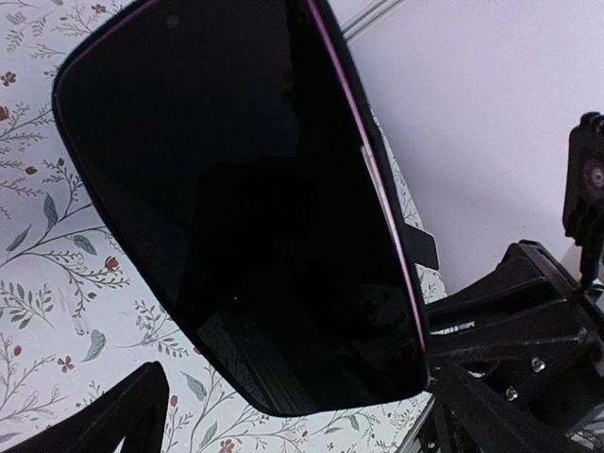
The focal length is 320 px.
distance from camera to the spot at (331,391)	109 millimetres.
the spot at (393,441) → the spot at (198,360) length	314 millimetres.
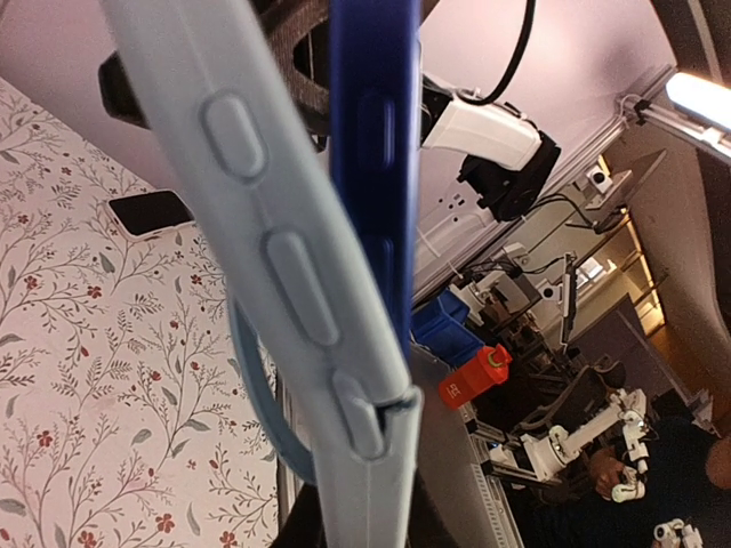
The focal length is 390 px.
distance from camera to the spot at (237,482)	339 millimetres.
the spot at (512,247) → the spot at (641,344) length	2960 millimetres.
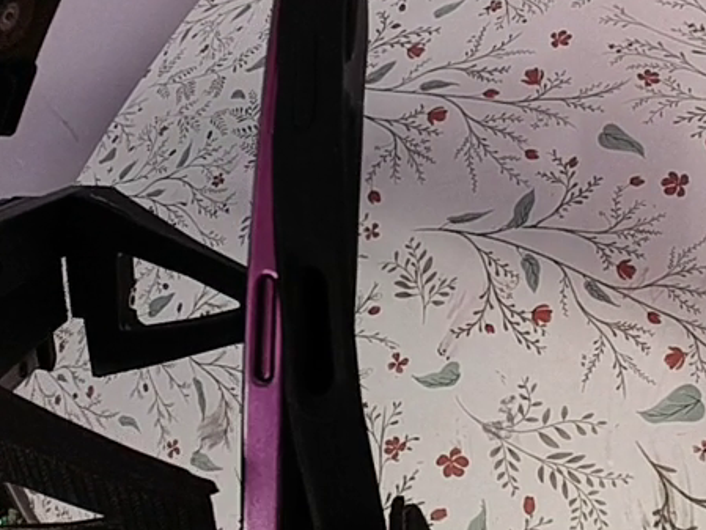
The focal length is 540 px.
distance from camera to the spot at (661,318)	247 millimetres.
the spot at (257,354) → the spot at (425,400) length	226 millimetres.
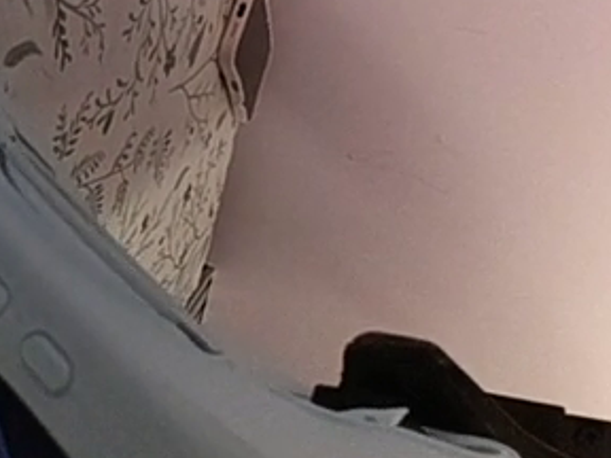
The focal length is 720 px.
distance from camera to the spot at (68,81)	249 millimetres.
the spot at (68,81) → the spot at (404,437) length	201 millimetres.
